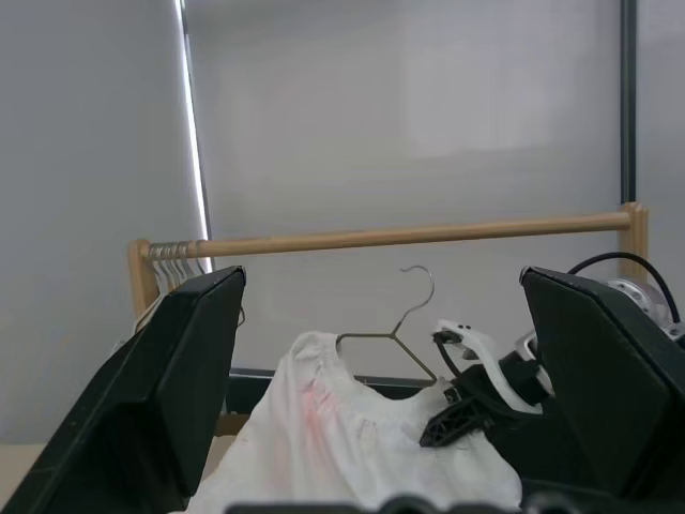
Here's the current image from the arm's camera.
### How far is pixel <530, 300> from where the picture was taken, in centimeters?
About 10.5cm

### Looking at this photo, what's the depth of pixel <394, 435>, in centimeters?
About 40.0cm

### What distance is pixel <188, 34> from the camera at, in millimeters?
About 1248mm

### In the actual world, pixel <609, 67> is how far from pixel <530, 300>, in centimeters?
About 112.4cm

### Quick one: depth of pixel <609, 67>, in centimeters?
About 96.1cm

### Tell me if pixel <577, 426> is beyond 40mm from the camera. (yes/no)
Yes

